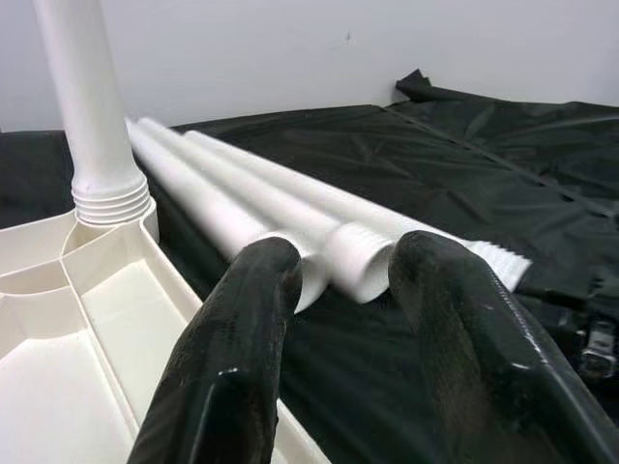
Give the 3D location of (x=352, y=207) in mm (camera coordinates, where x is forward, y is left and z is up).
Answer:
(298, -26, 17)

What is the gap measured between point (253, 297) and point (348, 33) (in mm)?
637

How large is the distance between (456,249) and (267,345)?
4.4 cm

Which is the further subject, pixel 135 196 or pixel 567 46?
pixel 567 46

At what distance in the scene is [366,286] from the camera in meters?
0.234

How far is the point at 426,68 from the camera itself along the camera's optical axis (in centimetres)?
74.2

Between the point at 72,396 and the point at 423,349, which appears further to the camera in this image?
the point at 72,396

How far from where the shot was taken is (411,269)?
0.087 metres

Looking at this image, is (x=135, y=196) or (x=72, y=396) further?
(x=135, y=196)

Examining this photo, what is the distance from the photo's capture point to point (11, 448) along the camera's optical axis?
15.8 centimetres

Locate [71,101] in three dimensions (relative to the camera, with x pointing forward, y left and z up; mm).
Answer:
(215, 137, 71)

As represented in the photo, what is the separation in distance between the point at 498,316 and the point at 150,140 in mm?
394

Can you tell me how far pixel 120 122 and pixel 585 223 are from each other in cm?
43.1

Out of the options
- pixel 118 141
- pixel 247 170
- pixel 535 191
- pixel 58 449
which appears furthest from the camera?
pixel 535 191

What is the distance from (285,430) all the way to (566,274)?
0.261m

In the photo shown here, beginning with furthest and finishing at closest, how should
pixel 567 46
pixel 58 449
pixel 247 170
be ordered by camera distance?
pixel 567 46, pixel 247 170, pixel 58 449

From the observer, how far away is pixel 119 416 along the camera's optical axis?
0.566 feet

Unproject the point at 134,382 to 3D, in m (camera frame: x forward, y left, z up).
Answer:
(0.183, 0.087, -0.072)

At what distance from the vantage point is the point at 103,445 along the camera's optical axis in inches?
6.35

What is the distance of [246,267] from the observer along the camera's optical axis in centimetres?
8.0

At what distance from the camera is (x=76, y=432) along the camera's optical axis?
165 mm

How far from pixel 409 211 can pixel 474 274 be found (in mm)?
333

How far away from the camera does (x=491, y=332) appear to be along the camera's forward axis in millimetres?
60
